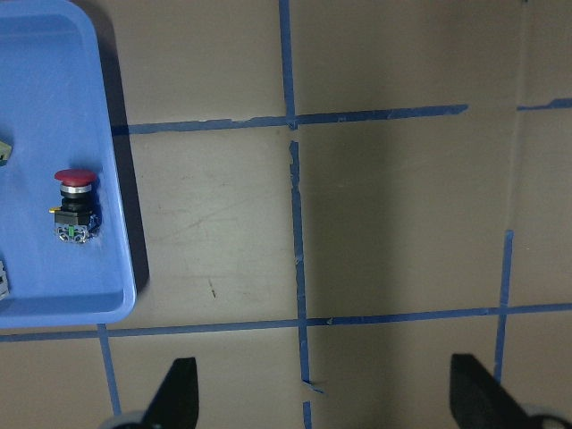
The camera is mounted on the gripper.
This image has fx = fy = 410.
**Question:** Camera distance of pixel x=333, y=244 (centimetres)? Leave out the unit.
**Answer:** 47.4

**Question:** So how far away from us is pixel x=203, y=184 in this picture (centimetres)? Leave out the unit.
**Answer:** 45.5

**Question:** Where along the depth axis is pixel x=526, y=231, counting from the camera (centimetres)? Leave out the unit.
**Answer:** 47.2

**Question:** How do pixel x=107, y=76 and pixel x=451, y=300 compare, which is closer to the camera?
**Answer:** pixel x=107, y=76

**Question:** Guess how far pixel x=476, y=105 is from the lens. (Unit: centimetres) Leave out the unit.
**Answer:** 43.5

**Question:** Does the gap between the lens and pixel x=120, y=122 exceed 60 centimetres?
**Answer:** nope

**Question:** Let me check the distance from pixel x=526, y=231 to pixel x=107, y=76. (Unit: centimetres) Leave out the unit.
**Answer:** 48.7

